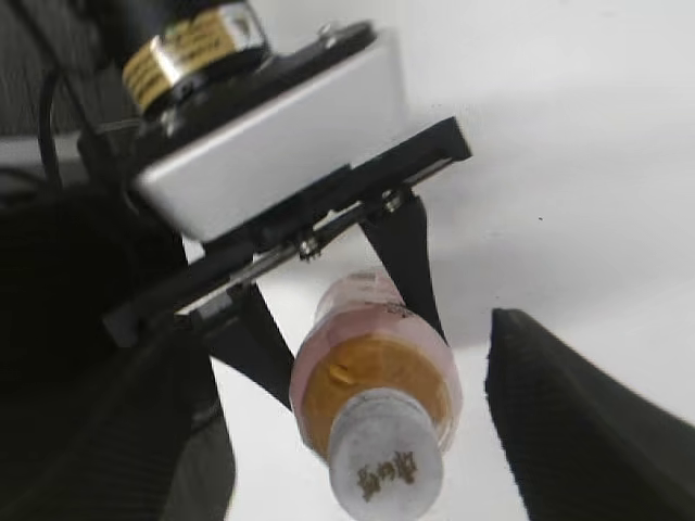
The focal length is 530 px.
> At what distance from the camera does the cap at (x=386, y=461) appear, in inches?
Measured from the camera, the cap at (x=386, y=461) is 5.1 inches away.
> Tell me the distance between the point at (x=173, y=288) and the cap at (x=386, y=461). Give it in inches.
Between the point at (x=173, y=288) and the cap at (x=386, y=461), the distance is 4.3 inches.
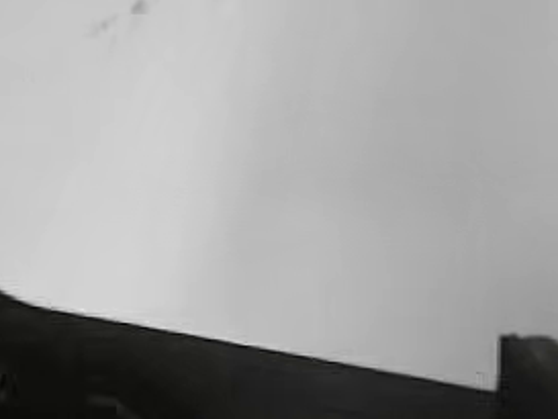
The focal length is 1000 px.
> At what distance from the camera does the white table at (x=512, y=60) appear, in inches?
Measured from the camera, the white table at (x=512, y=60) is 13.2 inches away.
> Tell me the distance between the white table at (x=512, y=60) and the point at (x=299, y=336). Give it in inches.
Between the white table at (x=512, y=60) and the point at (x=299, y=336), the distance is 4.6 inches.
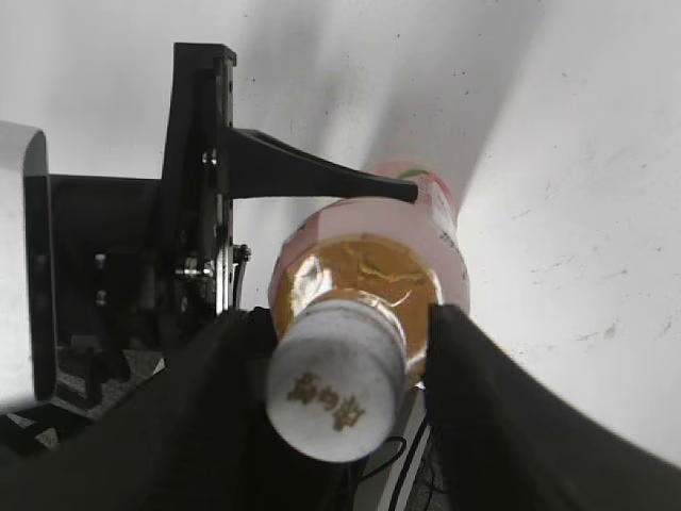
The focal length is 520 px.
> At what distance from the camera does the cap at (x=338, y=384) appear, in inches?
Measured from the camera, the cap at (x=338, y=384) is 4.0 inches away.
> Tell me the distance between the cap at (x=338, y=384) and the point at (x=18, y=374). Give it in inches.
Between the cap at (x=338, y=384) and the point at (x=18, y=374), the distance is 3.0 inches.
